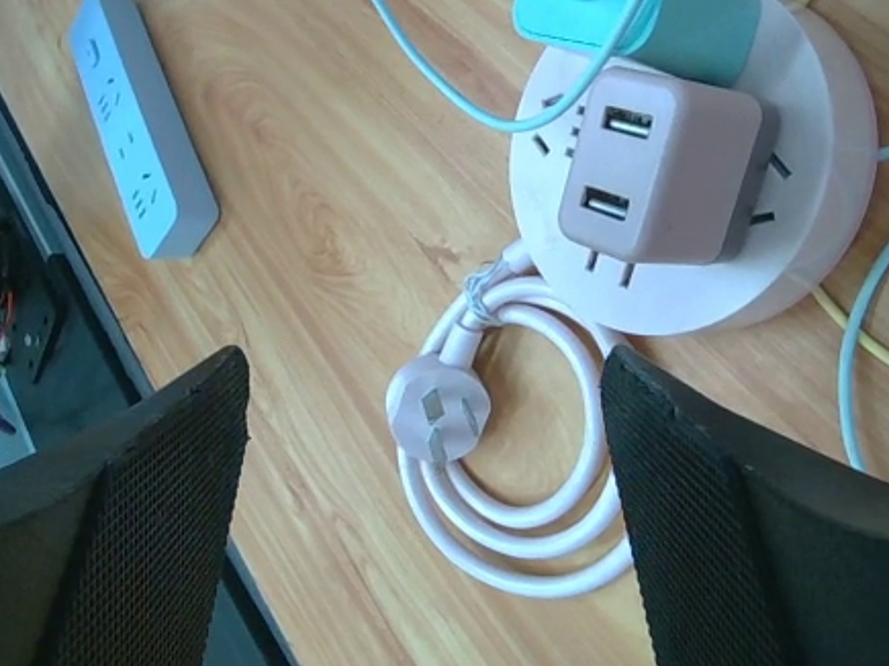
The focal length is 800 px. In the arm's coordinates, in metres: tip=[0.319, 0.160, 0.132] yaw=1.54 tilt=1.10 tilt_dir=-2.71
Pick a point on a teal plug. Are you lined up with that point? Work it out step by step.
Teal plug: pixel (693, 33)
Where the gripper would land, going straight down: (694, 349)
Offset right in the image ≈ 0.030 m
Offset up in the image ≈ 0.073 m
Image right, in the arm's axes = (cos(yaw), sin(yaw)) = (cos(1.54), sin(1.54)) = (0.031, 1.000)
Image up, in the arm's axes = (-sin(yaw), cos(yaw)) = (-1.000, 0.031)
Move = offset right * image right + offset up * image up = 0.030 * (0.031, 1.000) + 0.073 * (-1.000, 0.031) = (-0.072, 0.032) m
New position = tip + move = (0.319, 0.160) + (-0.072, 0.032) = (0.247, 0.192) m
Distance to move = sqrt((-0.072)^2 + 0.032^2) = 0.079 m
Lined up (within 0.02 m)? 0.079 >= 0.02, so no
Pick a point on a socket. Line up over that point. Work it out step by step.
Socket: pixel (166, 197)
Where the gripper would land, going straight down: (694, 349)
Offset right in the image ≈ -0.261 m
Offset up in the image ≈ 0.070 m
Image right, in the arm's axes = (cos(yaw), sin(yaw)) = (cos(1.54), sin(1.54)) = (0.031, 1.000)
Image up, in the arm's axes = (-sin(yaw), cos(yaw)) = (-1.000, 0.031)
Move = offset right * image right + offset up * image up = -0.261 * (0.031, 1.000) + 0.070 * (-1.000, 0.031) = (-0.078, -0.259) m
New position = tip + move = (0.319, 0.160) + (-0.078, -0.259) = (0.241, -0.099) m
Distance to move = sqrt((-0.078)^2 + (-0.259)^2) = 0.270 m
Lined up before moving (within 0.02 m)? 0.270 >= 0.02, so no
